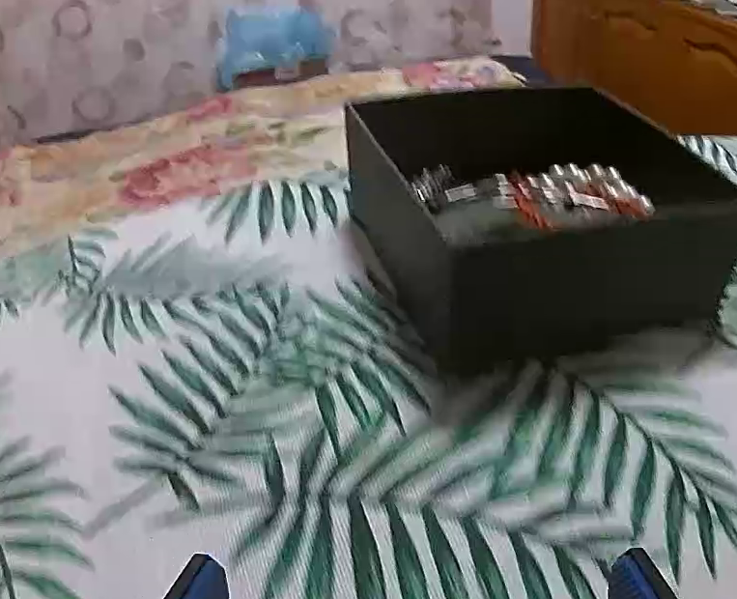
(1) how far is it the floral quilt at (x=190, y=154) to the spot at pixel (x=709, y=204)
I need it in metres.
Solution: I get 1.060 meters.
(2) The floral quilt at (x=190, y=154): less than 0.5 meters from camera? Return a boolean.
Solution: False
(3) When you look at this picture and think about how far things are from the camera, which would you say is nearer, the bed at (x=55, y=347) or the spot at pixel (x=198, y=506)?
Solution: That would be the spot at pixel (x=198, y=506).
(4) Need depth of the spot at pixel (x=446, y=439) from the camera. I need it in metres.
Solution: Roughly 0.181 meters.
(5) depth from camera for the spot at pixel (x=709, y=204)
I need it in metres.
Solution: 0.211 meters from the camera.
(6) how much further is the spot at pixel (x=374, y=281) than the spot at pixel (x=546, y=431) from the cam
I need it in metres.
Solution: Close to 0.066 meters.
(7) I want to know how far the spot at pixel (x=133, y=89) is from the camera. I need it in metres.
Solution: Estimated at 1.848 meters.
